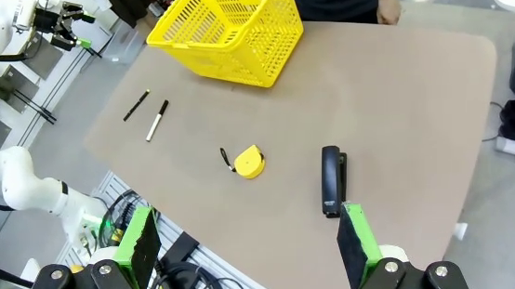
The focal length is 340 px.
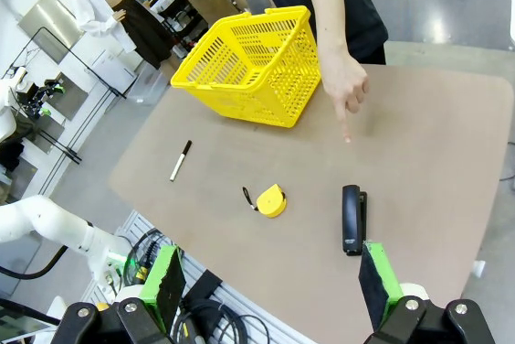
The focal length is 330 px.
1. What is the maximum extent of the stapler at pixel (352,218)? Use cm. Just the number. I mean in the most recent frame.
12.0
